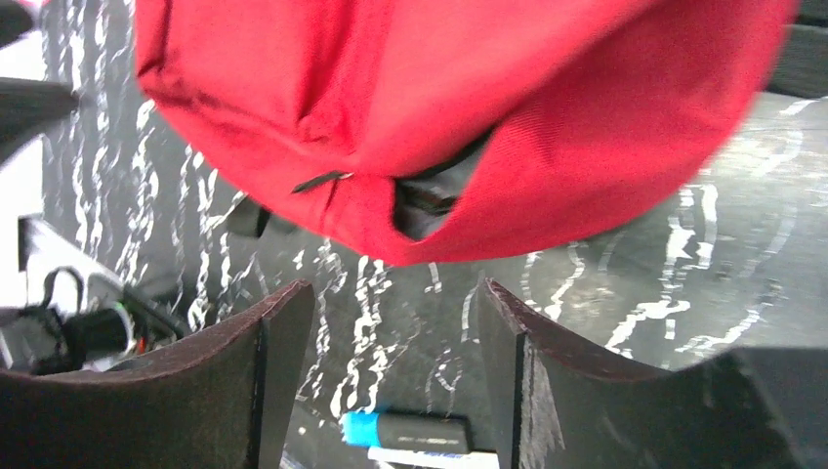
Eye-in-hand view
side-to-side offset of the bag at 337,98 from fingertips left by 3.7 cm
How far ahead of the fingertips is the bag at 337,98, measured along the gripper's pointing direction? 14.6 cm
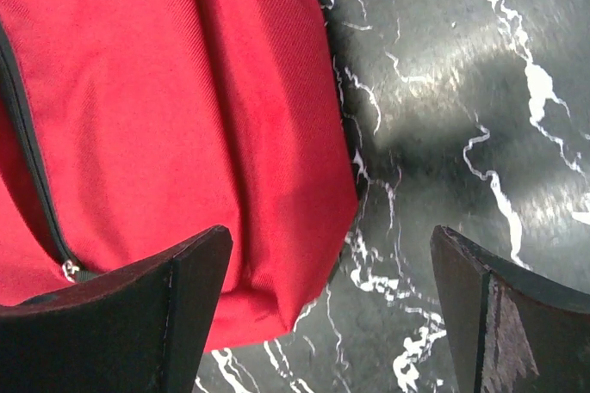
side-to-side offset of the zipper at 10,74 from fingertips left by 20.6 cm
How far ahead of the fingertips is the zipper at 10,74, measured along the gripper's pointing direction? 12.9 cm
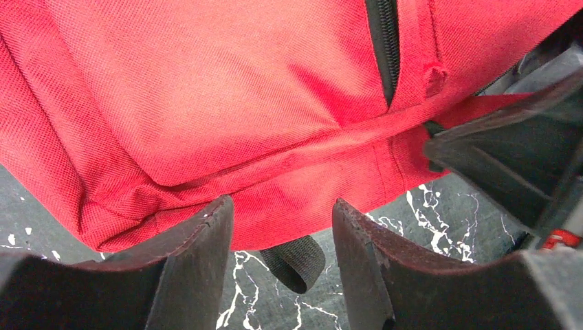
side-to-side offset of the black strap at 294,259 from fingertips right by 0.8 cm
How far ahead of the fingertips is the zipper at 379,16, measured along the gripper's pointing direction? 8.1 cm
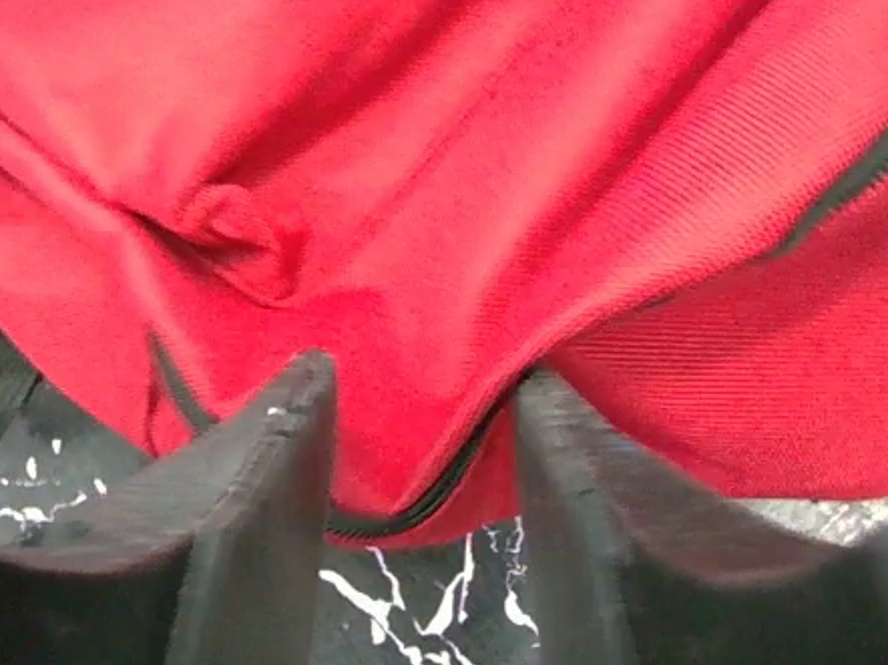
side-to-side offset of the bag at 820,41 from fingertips right by 6.6 cm
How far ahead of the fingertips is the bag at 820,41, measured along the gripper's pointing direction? 3.9 cm
